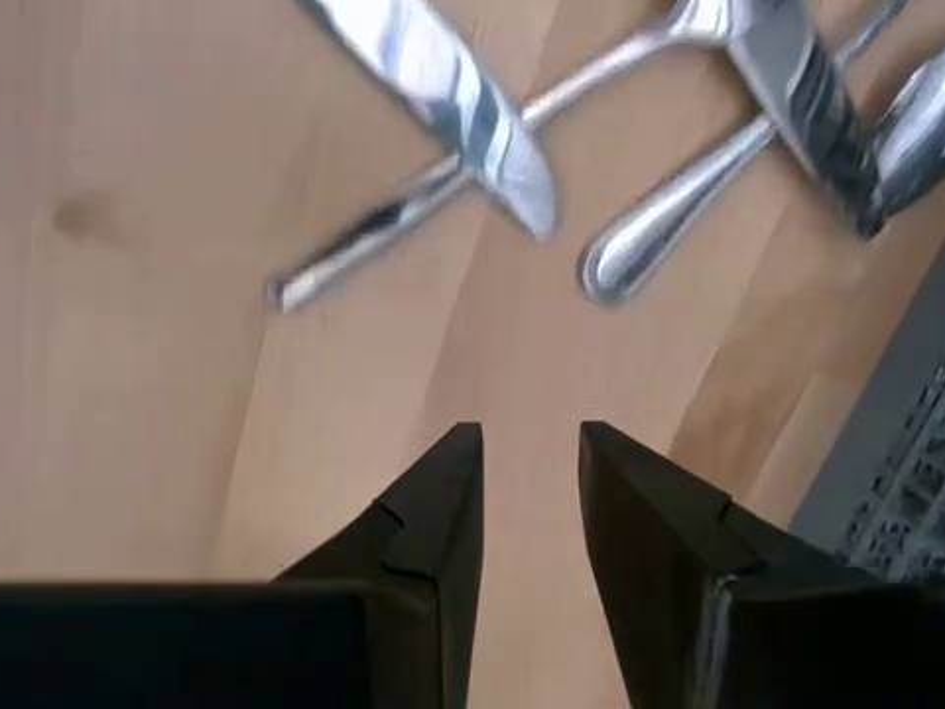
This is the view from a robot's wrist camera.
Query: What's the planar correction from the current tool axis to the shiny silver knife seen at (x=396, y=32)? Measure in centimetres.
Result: Correction is 2.7 centimetres left and 7.2 centimetres up.
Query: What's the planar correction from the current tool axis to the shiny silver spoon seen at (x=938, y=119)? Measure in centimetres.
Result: Correction is 12.7 centimetres right and 5.4 centimetres up.
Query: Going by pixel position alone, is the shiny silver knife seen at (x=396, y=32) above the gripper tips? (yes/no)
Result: Yes.
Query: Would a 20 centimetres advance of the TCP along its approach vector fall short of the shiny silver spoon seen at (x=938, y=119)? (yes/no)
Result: no
